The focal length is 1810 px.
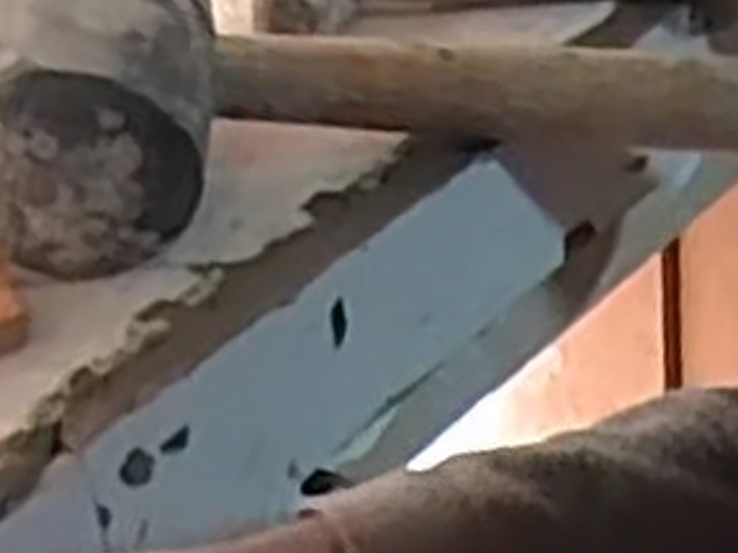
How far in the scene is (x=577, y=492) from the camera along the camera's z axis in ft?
1.040

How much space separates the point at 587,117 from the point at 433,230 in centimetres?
5.3

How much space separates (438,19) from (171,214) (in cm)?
14.0

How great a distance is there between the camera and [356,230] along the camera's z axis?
0.491 metres

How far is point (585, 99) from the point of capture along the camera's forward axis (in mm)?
493

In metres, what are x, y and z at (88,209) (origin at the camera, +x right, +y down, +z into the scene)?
(-0.069, -0.016, 0.449)

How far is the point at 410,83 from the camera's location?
19.21 inches

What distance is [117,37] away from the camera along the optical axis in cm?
44.4

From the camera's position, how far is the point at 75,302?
0.466 m

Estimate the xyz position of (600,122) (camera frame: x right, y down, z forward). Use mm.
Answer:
(64, -42, 497)

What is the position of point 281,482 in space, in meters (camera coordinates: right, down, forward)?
(-0.023, 0.055, 0.487)

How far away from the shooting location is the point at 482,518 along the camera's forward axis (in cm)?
31.3

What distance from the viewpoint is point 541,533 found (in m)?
0.314

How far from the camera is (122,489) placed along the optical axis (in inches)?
17.34

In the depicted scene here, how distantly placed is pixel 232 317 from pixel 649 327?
0.340 metres

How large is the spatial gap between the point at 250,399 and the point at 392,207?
7.2 cm
